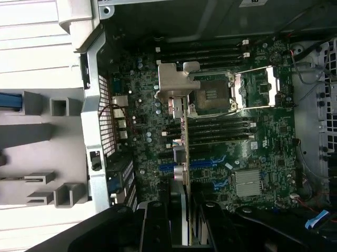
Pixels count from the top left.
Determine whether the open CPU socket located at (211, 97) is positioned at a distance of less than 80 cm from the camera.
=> Yes
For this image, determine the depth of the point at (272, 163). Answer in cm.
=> 36 cm
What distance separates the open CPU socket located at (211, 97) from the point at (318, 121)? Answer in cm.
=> 21 cm
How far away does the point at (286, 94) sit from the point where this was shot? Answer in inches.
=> 14 in
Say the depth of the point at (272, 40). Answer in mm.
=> 350 mm
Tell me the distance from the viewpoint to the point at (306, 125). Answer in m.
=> 0.37 m
